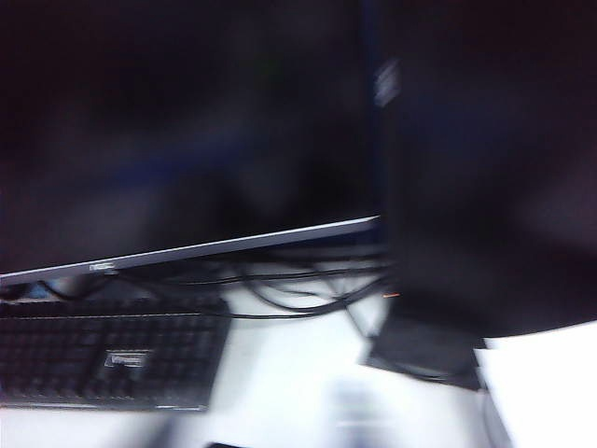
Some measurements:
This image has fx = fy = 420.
Relative to the camera, the spot at pixel column 150, row 162 sits at a depth of 40.6 cm.
Compared with the spot at pixel column 155, row 51, the spot at pixel column 110, row 285 is farther from the lens by 27.6 cm.
Seen from the camera, the spot at pixel column 407, row 258 lies at a depth of 42.9 cm.
Measured from the camera, the spot at pixel column 522, row 256 is 37.8 cm away.
